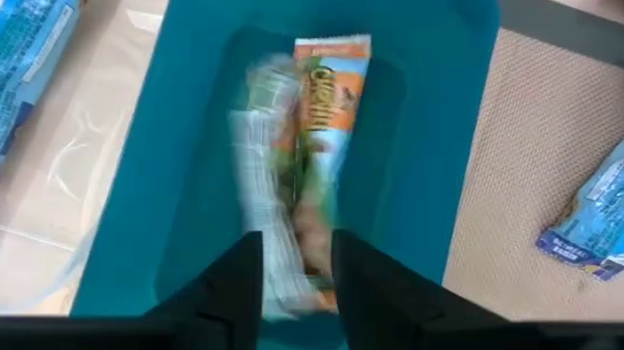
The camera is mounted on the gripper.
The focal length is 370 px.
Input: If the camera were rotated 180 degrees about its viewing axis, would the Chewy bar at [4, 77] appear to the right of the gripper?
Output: Yes.
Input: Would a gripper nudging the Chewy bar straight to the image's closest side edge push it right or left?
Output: Left.
